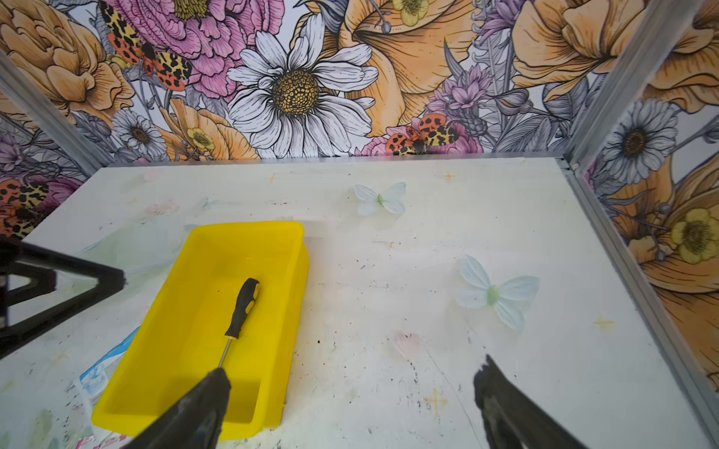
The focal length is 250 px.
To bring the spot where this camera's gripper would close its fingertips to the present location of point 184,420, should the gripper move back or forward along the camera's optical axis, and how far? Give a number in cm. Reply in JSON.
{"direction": "back", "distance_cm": 2.6}

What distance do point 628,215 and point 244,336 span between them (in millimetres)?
638

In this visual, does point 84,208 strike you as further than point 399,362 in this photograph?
Yes

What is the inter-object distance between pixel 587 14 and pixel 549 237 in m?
0.31

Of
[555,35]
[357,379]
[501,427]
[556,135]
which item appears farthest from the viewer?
[556,135]

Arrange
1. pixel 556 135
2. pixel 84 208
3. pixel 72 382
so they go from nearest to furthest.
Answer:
1. pixel 72 382
2. pixel 556 135
3. pixel 84 208

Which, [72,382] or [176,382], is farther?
[72,382]

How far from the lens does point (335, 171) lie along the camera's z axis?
54.8 cm

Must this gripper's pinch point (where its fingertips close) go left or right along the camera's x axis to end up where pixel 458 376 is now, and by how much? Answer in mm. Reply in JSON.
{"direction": "right", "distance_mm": 126}

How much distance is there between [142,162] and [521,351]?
0.96 m

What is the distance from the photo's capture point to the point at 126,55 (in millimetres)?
501

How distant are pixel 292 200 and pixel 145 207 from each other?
13.50 inches

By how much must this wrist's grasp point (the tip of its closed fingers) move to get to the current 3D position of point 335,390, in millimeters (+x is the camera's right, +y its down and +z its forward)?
(-20, 125, 210)

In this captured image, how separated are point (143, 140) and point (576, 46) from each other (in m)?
0.94

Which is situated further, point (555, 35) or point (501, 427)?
point (555, 35)

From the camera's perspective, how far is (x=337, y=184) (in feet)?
1.72

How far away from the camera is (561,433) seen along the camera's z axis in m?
0.06

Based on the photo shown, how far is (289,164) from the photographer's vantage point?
1.920ft

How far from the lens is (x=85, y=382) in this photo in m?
0.34

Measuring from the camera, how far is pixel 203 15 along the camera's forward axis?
0.43 meters

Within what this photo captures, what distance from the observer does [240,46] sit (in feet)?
1.51

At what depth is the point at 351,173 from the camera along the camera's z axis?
539 millimetres

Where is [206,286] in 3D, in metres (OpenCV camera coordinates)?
(-0.234, 0.076, 0.402)

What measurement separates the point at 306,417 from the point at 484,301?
0.873 ft

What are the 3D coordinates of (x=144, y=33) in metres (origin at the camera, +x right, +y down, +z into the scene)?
(-0.386, -0.354, 0.466)

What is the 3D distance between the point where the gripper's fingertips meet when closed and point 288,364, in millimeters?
254

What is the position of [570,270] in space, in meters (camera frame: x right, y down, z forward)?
(0.309, 0.046, 0.356)
